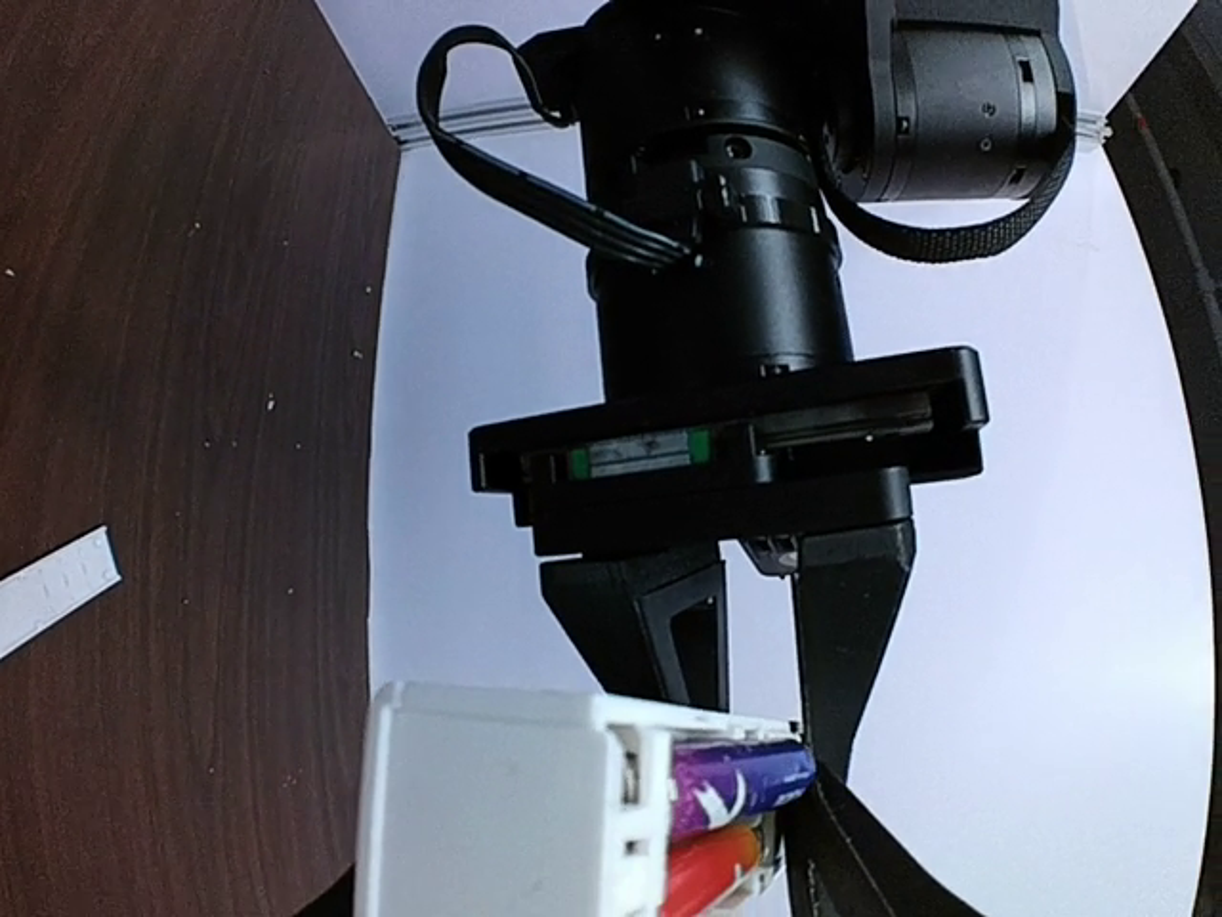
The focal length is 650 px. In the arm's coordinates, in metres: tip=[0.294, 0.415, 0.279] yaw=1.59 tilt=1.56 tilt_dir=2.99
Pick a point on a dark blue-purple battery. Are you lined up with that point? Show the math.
Dark blue-purple battery: pixel (732, 782)
Spot straight below the gripper: left of the image
Error right in the image ≈ -0.032 m, after correcting for the viewing angle (in raw pixels, the point is right of the landing spot)
Error up in the image ≈ -0.014 m
Image right, in the arm's axes = (cos(yaw), sin(yaw)) = (cos(1.59), sin(1.59)) = (-0.019, 1.000)
Image up, in the arm's axes = (-sin(yaw), cos(yaw)) = (-1.000, -0.019)
Move = error right × image right + error up × image up = -0.032 × (-0.019, 1.000) + (-0.014) × (-1.000, -0.019) = (0.015, -0.032) m
Target = tip + move = (0.294, 0.415) + (0.015, -0.032) = (0.309, 0.383) m
Length of the move = √(0.015² + (-0.032)²) = 0.035 m
Lined up (within 0.02 m)? 0.035 ≥ 0.02, so no
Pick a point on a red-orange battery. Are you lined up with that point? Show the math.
Red-orange battery: pixel (707, 864)
Spot straight below the gripper: left of the image
Error right in the image ≈ -0.023 m, after correcting for the viewing angle (in raw pixels, the point is right of the landing spot)
Error up in the image ≈ -0.021 m
Image right, in the arm's axes = (cos(yaw), sin(yaw)) = (cos(1.59), sin(1.59)) = (-0.019, 1.000)
Image up, in the arm's axes = (-sin(yaw), cos(yaw)) = (-1.000, -0.019)
Move = error right × image right + error up × image up = -0.023 × (-0.019, 1.000) + (-0.021) × (-1.000, -0.019) = (0.021, -0.023) m
Target = tip + move = (0.294, 0.415) + (0.021, -0.023) = (0.315, 0.392) m
Length of the move = √(0.021² + (-0.023)²) = 0.031 m
Lined up (within 0.02 m)? 0.031 ≥ 0.02, so no
